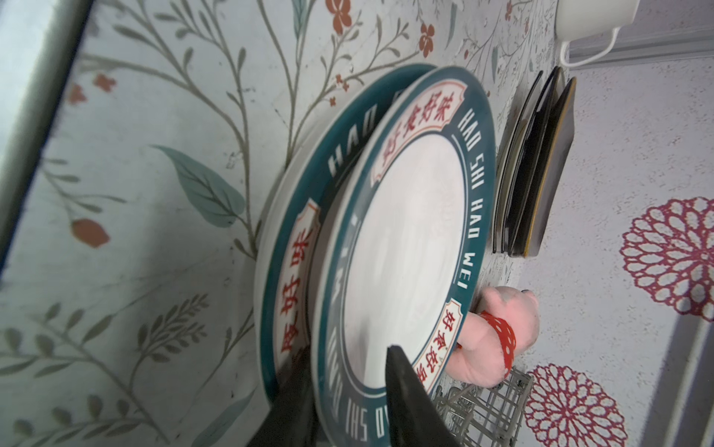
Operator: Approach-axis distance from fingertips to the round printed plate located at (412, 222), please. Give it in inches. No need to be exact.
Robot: 3 in from the fingertips.
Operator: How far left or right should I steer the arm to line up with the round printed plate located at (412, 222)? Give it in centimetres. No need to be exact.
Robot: Looks like 4 cm to the right.
